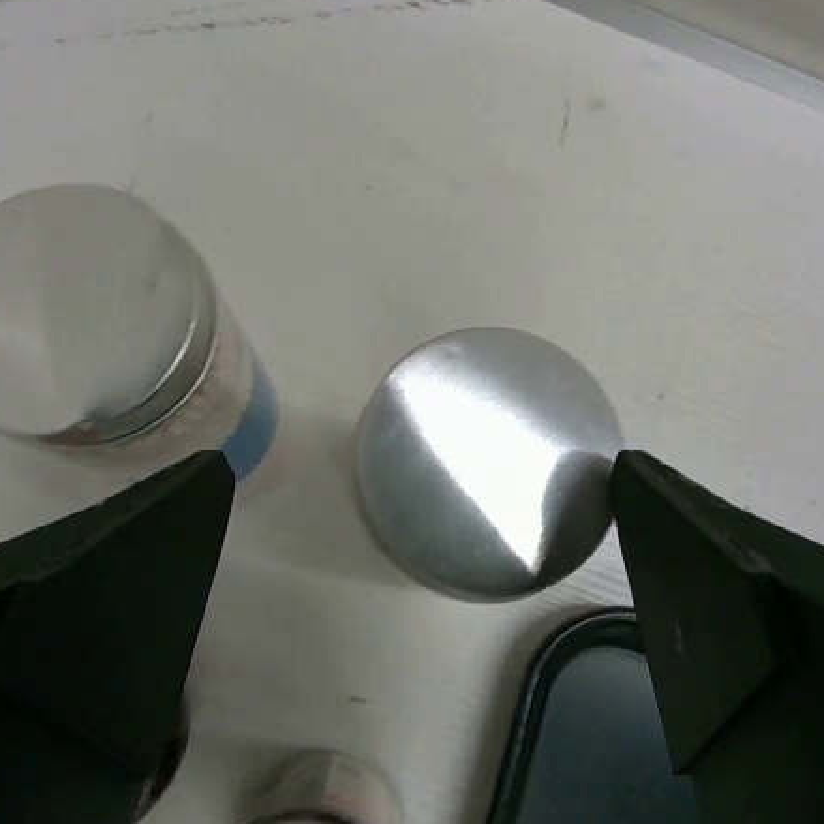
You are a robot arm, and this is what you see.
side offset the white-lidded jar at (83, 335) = 2.8 inches left.
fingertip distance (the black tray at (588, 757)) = 7.5 inches.
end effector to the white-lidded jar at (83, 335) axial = 0.9 inches.
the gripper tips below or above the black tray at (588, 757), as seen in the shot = Above.
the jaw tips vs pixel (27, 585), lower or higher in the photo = Higher.
